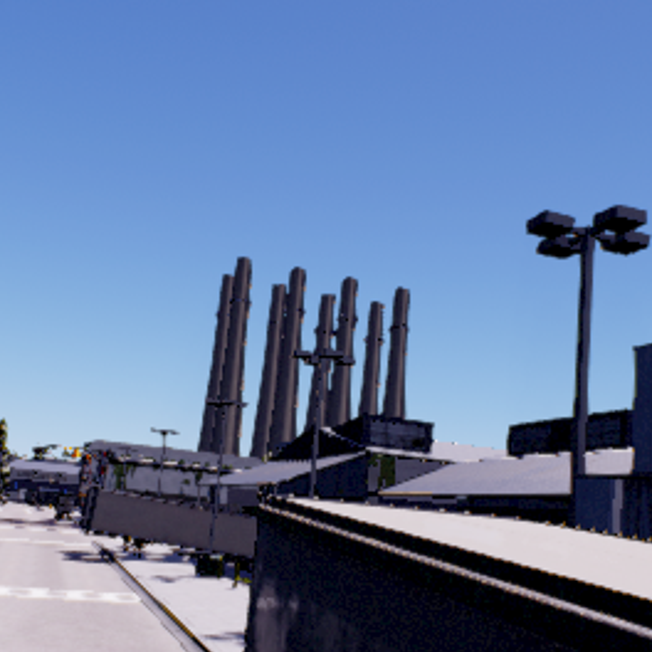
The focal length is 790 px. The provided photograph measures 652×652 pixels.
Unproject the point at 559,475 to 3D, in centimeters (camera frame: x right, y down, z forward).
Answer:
(1010, 672, 3403)

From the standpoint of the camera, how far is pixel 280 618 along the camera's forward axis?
5.53m

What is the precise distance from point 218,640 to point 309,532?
61.7 ft

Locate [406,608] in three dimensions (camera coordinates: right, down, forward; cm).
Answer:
(39, 140, 374)

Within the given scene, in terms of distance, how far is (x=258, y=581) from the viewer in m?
6.21

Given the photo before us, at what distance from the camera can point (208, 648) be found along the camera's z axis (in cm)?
2062

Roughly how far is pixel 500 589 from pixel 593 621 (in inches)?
22.1

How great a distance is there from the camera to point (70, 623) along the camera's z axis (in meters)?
24.1

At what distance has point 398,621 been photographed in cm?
379

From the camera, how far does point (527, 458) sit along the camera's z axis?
42.3m

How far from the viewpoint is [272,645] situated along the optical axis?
558 centimetres

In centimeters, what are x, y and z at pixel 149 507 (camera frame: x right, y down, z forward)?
(-1156, 1216, 5033)

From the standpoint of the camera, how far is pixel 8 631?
21860 millimetres

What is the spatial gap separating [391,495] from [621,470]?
15348mm

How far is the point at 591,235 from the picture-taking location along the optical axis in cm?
1579
